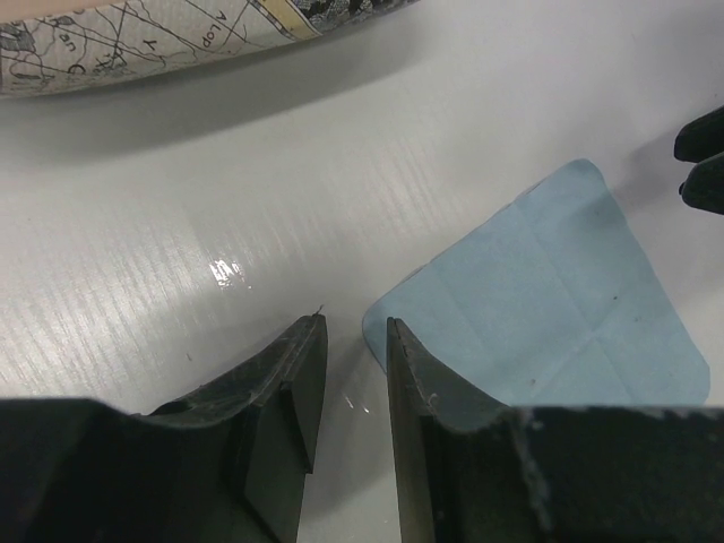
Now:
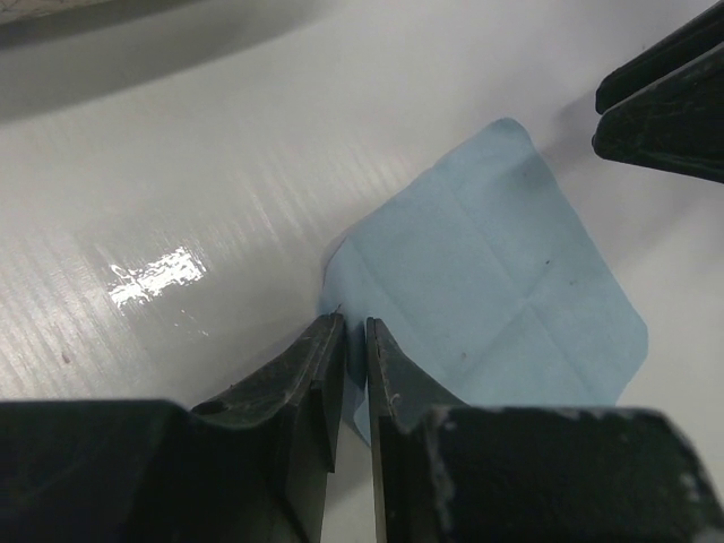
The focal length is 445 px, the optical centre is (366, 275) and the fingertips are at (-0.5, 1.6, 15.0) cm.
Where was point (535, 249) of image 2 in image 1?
[603, 285]
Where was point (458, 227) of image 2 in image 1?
[533, 260]
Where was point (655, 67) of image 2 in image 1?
out of view
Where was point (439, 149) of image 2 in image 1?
[518, 187]
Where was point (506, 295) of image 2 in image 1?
[574, 327]
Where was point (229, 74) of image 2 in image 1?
[339, 110]
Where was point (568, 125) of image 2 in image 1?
[639, 166]
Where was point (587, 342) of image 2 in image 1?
[650, 378]
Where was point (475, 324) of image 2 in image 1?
[545, 352]
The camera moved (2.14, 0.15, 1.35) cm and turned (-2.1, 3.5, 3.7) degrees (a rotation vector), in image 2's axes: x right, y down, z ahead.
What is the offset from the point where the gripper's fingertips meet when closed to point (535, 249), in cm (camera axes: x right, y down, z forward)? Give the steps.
Same point in image 1: (603, 285)
Lens distortion: small
Without the rotation = (603, 285) rotated by (2.1, -3.5, -3.7) degrees = (569, 255)
Shift in x = 569 - 535 = 34 px
Pixels from centre = 569 - 366 = 203 px
Depth = (focal length · move right - pixels from centre · move ahead) / shift = (445 · 2.14 - 203 · 1.35) / 34 = (952.3 - 274.05) / 34 = 678.25 / 34 = 19.9 cm
Right of the camera = (x - centre x) · depth / focal length = (535 - 366) · 19.9 / 445 = 7.6 cm
Down from the camera = (y - centre y) · depth / focal length = (249 - 275) · 19.9 / 445 = -1.2 cm
Offset = (right, down, depth) - fingertips = (7.6, -1.2, 19.9) - (-0.5, 1.6, 15.0) = (8.1, -2.8, 4.9) cm
Would closing now pinch that exact spot? no
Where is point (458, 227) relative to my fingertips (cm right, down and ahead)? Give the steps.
Same point in image 1: (533, 260)
Lens distortion: small
Without the rotation = (533, 260) rotated by (2.1, -3.5, -3.7) degrees = (501, 234)
Shift in x = 501 - 458 = 43 px
Pixels from centre = 501 - 366 = 135 px
Depth = (focal length · move right - pixels from centre · move ahead) / shift = (445 · 2.14 - 135 · 1.35) / 43 = (952.3 - 182.25) / 43 = 770.05 / 43 = 17.9 cm
Right of the camera = (x - centre x) · depth / focal length = (458 - 366) · 17.9 / 445 = 3.7 cm
Down from the camera = (y - centre y) · depth / focal length = (227 - 275) · 17.9 / 445 = -1.9 cm
Offset = (right, down, depth) - fingertips = (3.7, -1.9, 17.9) - (-0.5, 1.6, 15.0) = (4.2, -3.5, 2.9) cm
Would closing now pinch that exact spot? no
